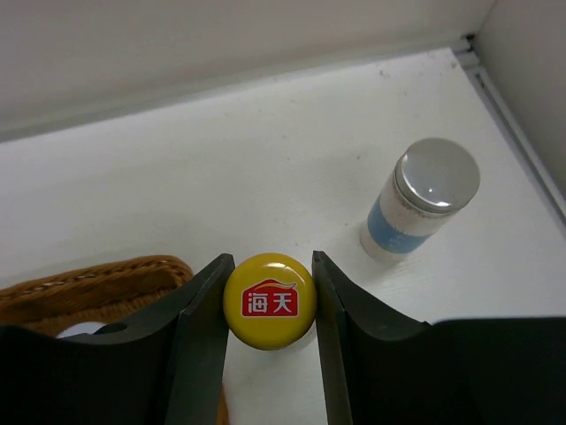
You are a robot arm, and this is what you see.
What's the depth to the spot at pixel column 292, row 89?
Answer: 47.0 cm
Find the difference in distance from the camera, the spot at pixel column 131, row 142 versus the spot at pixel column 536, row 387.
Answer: 41.0 cm
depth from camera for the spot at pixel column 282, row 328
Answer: 11.2 cm
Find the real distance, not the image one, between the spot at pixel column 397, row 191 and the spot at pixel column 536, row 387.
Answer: 23.9 cm
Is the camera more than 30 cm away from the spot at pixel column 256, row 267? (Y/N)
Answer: N
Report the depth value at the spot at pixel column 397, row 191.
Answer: 25.8 cm
